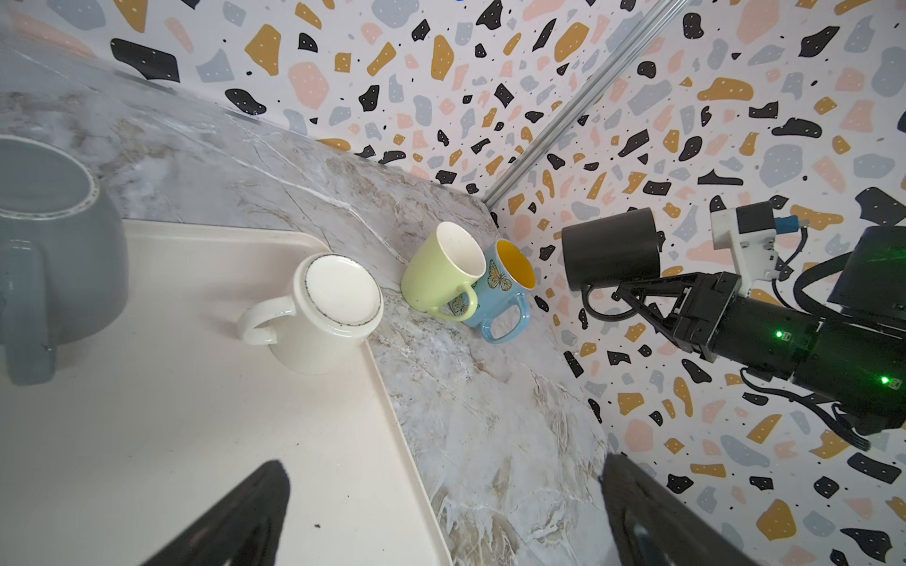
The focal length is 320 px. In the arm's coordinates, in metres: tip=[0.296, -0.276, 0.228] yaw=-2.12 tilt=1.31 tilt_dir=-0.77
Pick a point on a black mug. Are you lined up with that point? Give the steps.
Black mug: pixel (609, 255)
Where the gripper would land if it went straight down: (255, 556)
Error right in the image ≈ 0.220 m
Error up in the image ≈ 0.244 m
Image right, in the arm's axes = (cos(yaw), sin(yaw)) = (cos(-2.12), sin(-2.12)) = (-0.522, -0.853)
Image up, in the arm's axes = (-sin(yaw), cos(yaw)) = (0.853, -0.522)
Move = error right × image right + error up × image up = 0.220 × (-0.522, -0.853) + 0.244 × (0.853, -0.522) = (0.093, -0.315) m
Goal = tip + move = (0.296, -0.276) + (0.093, -0.315) = (0.389, -0.591) m
Distance to move = √(0.093² + (-0.315)²) = 0.328 m
Lined up (within 0.02 m)? 0.328 ≥ 0.02, so no
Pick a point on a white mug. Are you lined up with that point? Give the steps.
White mug: pixel (333, 314)
Where the gripper would land if it went straight down: (255, 556)
Error right in the image ≈ -0.015 m, ignoring height (the point only appears right of the landing spot because of the viewpoint)
Error up in the image ≈ 0.137 m
Image right, in the arm's axes = (cos(yaw), sin(yaw)) = (cos(-2.12), sin(-2.12)) = (-0.522, -0.853)
Image up, in the arm's axes = (-sin(yaw), cos(yaw)) = (0.853, -0.522)
Move = error right × image right + error up × image up = -0.015 × (-0.522, -0.853) + 0.137 × (0.853, -0.522) = (0.125, -0.059) m
Goal = tip + move = (0.296, -0.276) + (0.125, -0.059) = (0.421, -0.335) m
Distance to move = √(0.125² + (-0.059)²) = 0.138 m
Lined up (within 0.02 m)? 0.138 ≥ 0.02, so no
